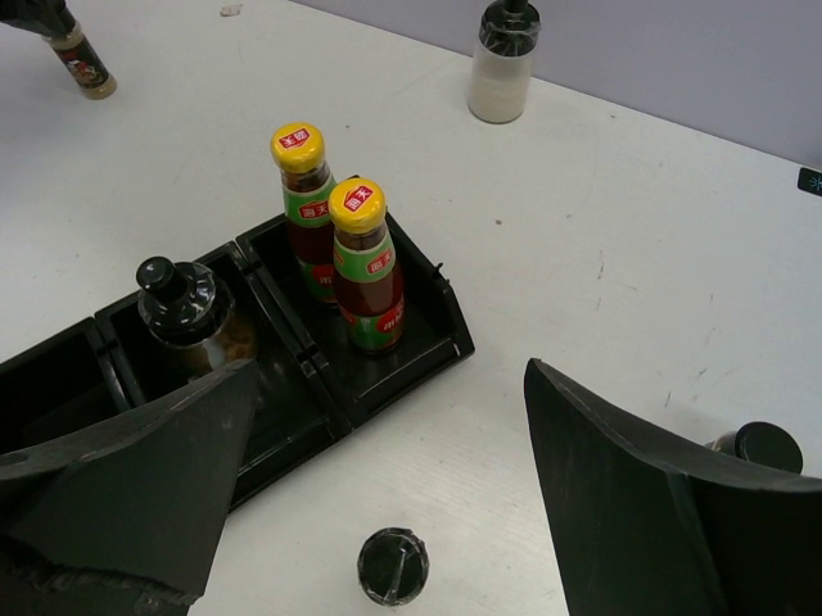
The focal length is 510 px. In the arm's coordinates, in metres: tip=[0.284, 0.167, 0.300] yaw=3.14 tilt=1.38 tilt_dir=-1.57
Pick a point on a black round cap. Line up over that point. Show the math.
Black round cap: at (758, 447)
Spot straight below the gripper: (408, 502)
Error right in the picture ~ 0.224 m
Error up in the picture ~ 0.020 m
Picture right, in the arm's axes = (cos(yaw), sin(yaw)) = (cos(3.14), sin(3.14)) = (-1.000, 0.002)
Picture up, in the arm's axes = (-sin(yaw), cos(yaw)) = (-0.002, -1.000)
Move = error right * picture right + error up * picture up = 0.224 * (-1.000, 0.002) + 0.020 * (-0.002, -1.000) = (-0.224, -0.020) m
Goal = tip + move = (0.284, 0.167) + (-0.224, -0.020) = (0.060, 0.147) m
Length of the move = sqrt((-0.224)**2 + (-0.020)**2) = 0.225 m
Lined up to begin with (within 0.02 m)? 0.225 >= 0.02, so no
